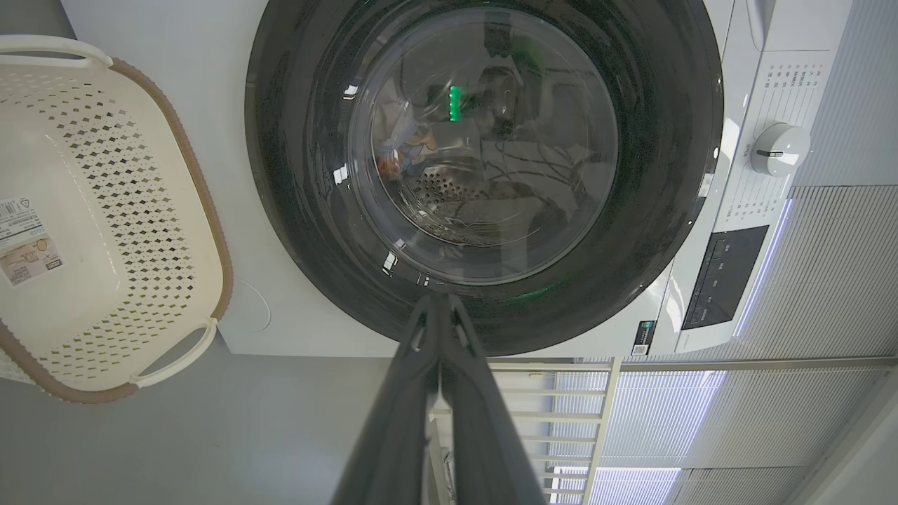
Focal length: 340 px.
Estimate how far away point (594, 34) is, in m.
0.292
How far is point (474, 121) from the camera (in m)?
0.373
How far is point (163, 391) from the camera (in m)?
0.453
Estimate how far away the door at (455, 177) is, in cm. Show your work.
True size ≈ 43.3 cm
Edges: (254, 177), (701, 177)
Apparent size = 701 - 254 = 447 px
Distance from the camera = focal length × true size / apparent size = 340 × 43.3 / 447 = 32.9 cm
